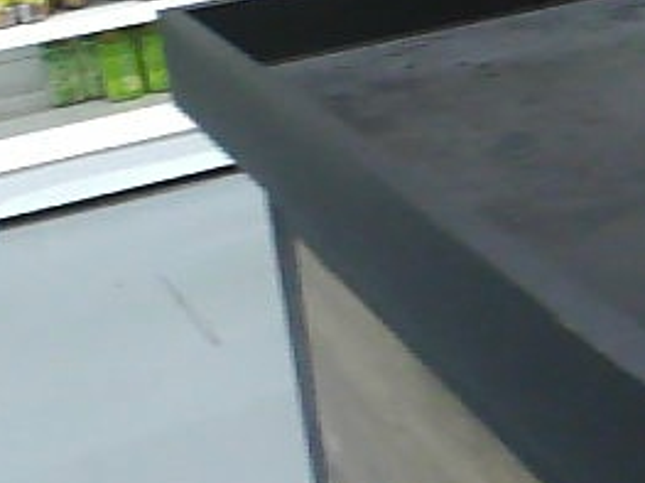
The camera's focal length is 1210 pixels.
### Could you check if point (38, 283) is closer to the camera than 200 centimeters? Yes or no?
no

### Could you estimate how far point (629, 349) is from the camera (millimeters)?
546 millimeters

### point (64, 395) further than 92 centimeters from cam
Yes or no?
yes

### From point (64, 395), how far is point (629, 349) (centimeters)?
170.7 centimeters

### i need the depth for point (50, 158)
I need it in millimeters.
2888 millimeters

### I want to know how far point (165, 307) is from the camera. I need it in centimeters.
240.8 centimeters

